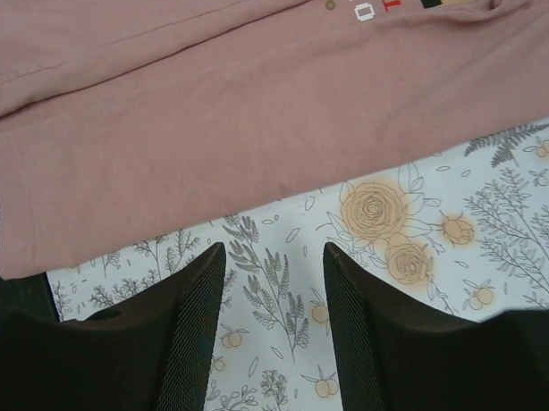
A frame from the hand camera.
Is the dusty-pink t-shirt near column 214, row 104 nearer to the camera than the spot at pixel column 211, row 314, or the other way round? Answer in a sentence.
Comparing the spot at pixel column 211, row 314 with the dusty-pink t-shirt near column 214, row 104, the nearer to the camera is the spot at pixel column 211, row 314.
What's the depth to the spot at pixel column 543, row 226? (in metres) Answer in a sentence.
The estimated depth of the spot at pixel column 543, row 226 from the camera is 0.225 meters.
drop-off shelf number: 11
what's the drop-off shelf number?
the drop-off shelf number is 11.
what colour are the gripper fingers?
black
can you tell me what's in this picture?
a pink piece of fabric, likely a garment, lies on a white surface patterned with flowers and leaves, with two dark gripper fingers in the foreground.
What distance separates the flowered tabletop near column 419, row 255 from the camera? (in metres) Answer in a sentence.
From where the picture was taken, the flowered tabletop near column 419, row 255 is about 0.231 meters away.
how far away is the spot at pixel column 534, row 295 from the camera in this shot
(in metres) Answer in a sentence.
The photo places the spot at pixel column 534, row 295 at a depth of 0.221 meters.
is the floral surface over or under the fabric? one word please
under
